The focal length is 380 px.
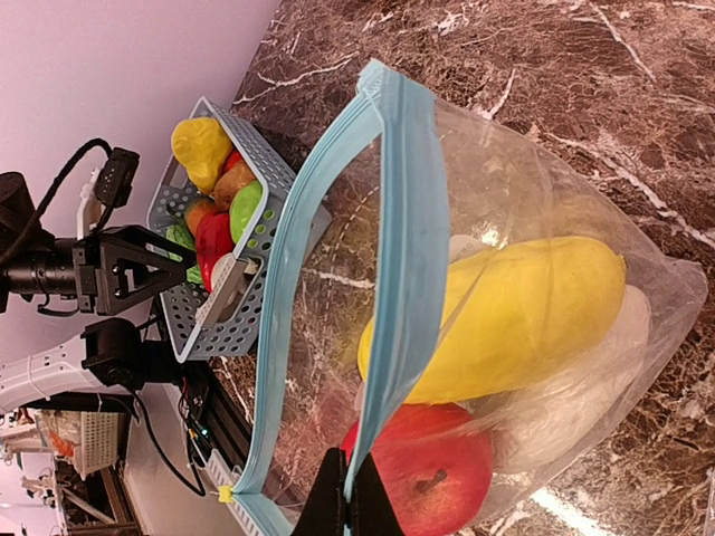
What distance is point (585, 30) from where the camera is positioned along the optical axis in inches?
8.01

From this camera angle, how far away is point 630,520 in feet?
0.47

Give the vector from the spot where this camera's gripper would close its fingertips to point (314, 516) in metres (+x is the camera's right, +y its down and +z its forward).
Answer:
(-0.007, -0.004, -0.031)

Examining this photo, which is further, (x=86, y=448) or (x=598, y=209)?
(x=86, y=448)

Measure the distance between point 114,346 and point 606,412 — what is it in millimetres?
506

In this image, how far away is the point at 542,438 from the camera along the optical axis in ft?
0.59

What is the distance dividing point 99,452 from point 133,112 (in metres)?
0.76

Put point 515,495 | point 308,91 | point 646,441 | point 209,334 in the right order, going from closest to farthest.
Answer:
1. point 646,441
2. point 515,495
3. point 209,334
4. point 308,91

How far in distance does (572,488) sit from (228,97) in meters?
0.70

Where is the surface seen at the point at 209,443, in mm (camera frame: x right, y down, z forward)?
(-183, 232, 450)

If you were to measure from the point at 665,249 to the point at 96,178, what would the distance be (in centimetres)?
42.4

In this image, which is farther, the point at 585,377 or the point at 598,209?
the point at 598,209

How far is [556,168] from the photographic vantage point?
0.708 ft

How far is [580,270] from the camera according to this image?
0.431ft

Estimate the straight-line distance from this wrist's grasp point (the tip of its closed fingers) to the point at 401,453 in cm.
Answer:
6.7

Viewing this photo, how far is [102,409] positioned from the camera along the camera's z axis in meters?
0.65

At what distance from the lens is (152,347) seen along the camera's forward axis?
47.7cm

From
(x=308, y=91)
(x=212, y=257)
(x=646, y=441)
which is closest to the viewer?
(x=646, y=441)

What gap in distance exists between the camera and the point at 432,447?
0.502 feet

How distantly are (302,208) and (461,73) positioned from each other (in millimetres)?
223

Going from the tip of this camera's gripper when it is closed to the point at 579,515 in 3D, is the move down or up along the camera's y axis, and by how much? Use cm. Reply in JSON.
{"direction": "down", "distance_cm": 9.4}

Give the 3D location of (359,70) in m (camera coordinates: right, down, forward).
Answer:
(0.013, -0.208, 0.366)

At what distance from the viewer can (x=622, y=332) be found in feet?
0.55

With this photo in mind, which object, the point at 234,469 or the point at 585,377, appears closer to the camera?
the point at 585,377

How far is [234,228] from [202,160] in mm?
116

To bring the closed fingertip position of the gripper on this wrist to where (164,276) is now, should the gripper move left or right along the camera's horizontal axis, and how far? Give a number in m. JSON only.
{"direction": "left", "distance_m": 0.160}

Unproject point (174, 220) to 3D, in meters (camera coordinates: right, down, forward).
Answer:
(-0.261, -0.073, 0.537)
